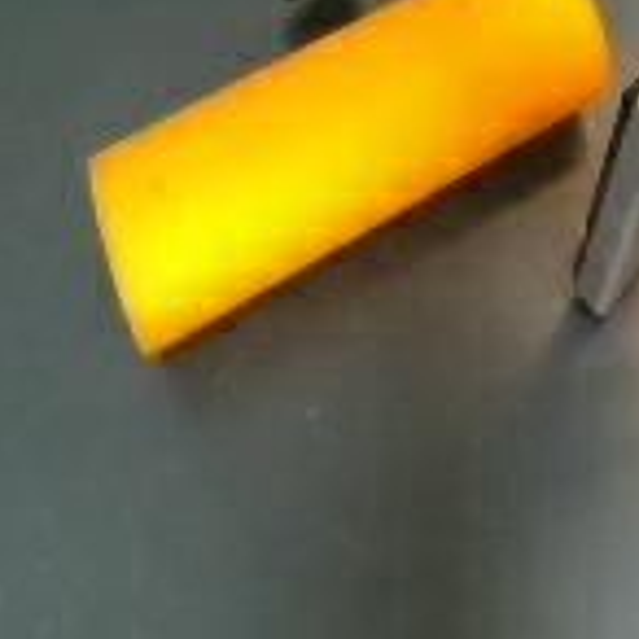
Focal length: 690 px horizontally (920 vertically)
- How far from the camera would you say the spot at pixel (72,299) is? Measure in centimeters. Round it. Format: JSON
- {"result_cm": 15}
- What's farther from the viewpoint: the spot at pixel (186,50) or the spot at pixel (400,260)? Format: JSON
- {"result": "spot at pixel (186,50)"}
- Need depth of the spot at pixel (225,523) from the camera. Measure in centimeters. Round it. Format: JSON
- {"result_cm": 13}
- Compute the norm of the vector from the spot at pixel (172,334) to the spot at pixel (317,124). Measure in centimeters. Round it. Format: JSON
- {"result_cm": 4}
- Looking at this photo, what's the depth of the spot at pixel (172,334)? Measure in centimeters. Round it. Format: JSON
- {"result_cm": 13}
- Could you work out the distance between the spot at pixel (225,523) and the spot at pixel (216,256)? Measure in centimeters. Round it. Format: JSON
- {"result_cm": 4}
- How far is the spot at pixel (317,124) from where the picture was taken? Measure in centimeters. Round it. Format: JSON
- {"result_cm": 13}
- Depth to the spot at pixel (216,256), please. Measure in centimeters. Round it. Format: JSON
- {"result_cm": 12}
